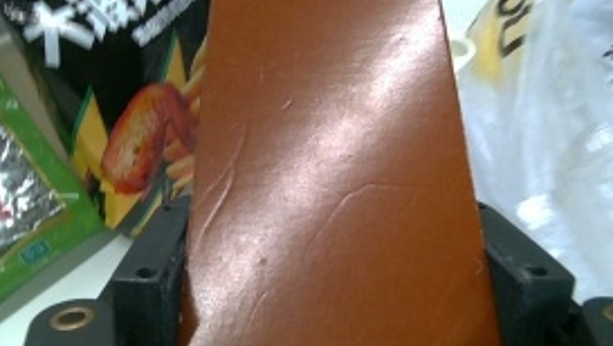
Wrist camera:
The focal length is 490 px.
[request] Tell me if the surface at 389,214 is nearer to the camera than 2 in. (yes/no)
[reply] No
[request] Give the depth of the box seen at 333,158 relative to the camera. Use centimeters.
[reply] Looks like 8.7 cm.
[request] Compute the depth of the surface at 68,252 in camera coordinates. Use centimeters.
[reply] That's 25.4 cm.
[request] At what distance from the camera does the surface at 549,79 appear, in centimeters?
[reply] Around 22.5 cm.
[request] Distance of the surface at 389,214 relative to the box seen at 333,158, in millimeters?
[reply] Somewhere around 14 mm.
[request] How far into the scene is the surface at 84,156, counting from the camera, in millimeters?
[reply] About 219 mm.
